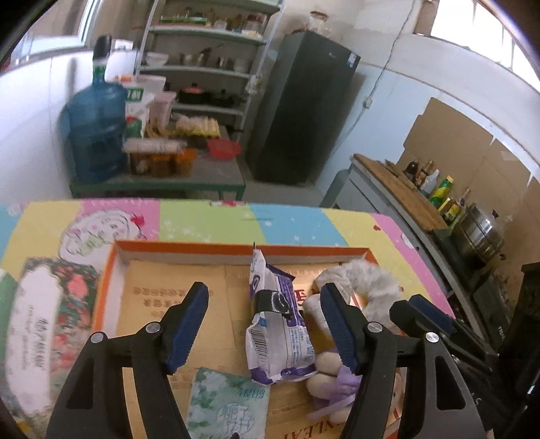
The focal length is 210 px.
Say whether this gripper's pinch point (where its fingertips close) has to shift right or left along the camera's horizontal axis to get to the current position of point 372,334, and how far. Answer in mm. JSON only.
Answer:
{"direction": "right", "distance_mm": 43}

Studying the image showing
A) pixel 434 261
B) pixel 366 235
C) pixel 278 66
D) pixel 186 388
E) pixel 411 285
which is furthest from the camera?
pixel 278 66

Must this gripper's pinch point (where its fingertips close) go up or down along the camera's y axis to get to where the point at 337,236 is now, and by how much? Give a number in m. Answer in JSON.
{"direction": "up", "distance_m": 0.026}

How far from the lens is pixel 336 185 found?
1.433 m

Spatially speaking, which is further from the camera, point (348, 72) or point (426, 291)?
point (348, 72)

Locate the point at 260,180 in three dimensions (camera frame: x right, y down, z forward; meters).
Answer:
(-0.061, -0.490, 1.997)

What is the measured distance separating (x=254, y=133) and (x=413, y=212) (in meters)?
1.645

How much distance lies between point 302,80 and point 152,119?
46.25 inches

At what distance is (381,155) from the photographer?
4.687ft

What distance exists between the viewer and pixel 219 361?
5.61 inches

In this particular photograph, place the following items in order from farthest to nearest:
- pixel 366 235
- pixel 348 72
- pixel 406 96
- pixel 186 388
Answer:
pixel 348 72 > pixel 406 96 > pixel 366 235 > pixel 186 388

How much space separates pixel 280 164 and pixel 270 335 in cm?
191.5

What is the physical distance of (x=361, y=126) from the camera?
1575 millimetres

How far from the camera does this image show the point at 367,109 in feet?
4.826

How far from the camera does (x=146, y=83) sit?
0.746 m

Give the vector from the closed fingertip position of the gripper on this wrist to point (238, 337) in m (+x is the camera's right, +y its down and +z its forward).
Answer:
(-0.024, 0.057, 0.033)

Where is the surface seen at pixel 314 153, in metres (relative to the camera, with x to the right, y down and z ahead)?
(0.476, -0.770, 1.933)

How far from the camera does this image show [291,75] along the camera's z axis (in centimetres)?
128.4

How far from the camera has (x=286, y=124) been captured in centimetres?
161.4

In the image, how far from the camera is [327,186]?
2080 mm

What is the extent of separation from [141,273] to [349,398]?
21.4 cm

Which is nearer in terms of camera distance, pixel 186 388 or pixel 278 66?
pixel 186 388

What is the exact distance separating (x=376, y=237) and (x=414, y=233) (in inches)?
21.42

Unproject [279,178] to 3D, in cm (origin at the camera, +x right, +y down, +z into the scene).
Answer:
(13.6, -52.3, 204.1)

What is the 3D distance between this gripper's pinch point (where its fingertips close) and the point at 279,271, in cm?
7.6

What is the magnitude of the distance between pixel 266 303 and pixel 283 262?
0.285ft

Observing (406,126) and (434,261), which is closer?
(434,261)
